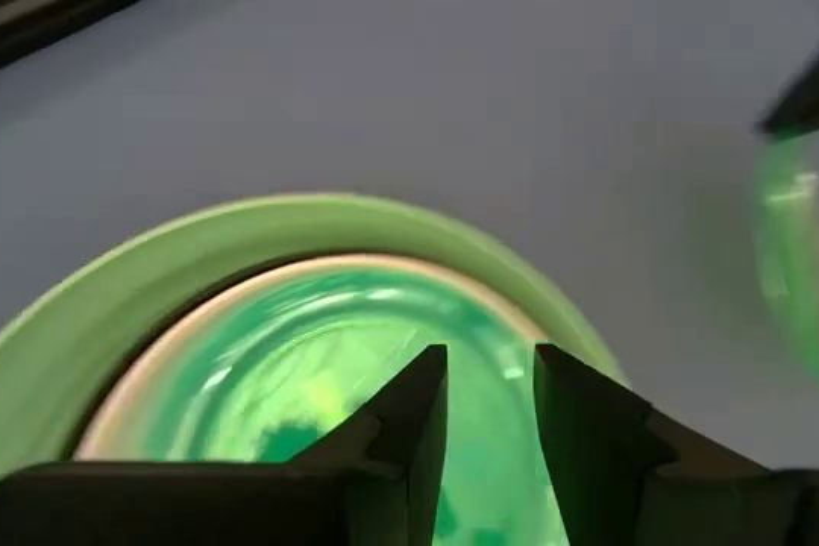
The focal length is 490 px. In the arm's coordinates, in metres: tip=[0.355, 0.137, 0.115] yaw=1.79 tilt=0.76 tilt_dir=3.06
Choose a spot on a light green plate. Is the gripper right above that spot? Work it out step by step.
Light green plate: pixel (29, 387)
Spot straight below the gripper: (389, 417)
Error right in the picture ~ -0.131 m
Error up in the picture ~ 0.004 m
Picture right, in the arm's axes = (cos(yaw), sin(yaw)) = (cos(1.79), sin(1.79)) = (-0.217, 0.976)
Picture up, in the arm's axes = (-sin(yaw), cos(yaw)) = (-0.976, -0.217)
Move = error right * picture right + error up * picture up = -0.131 * (-0.217, 0.976) + 0.004 * (-0.976, -0.217) = (0.025, -0.129) m
Goal = tip + move = (0.355, 0.137) + (0.025, -0.129) = (0.380, 0.008) m
Distance to move = sqrt(0.025**2 + (-0.129)**2) = 0.131 m
Lined up (within 0.02 m)? 0.131 >= 0.02, so no
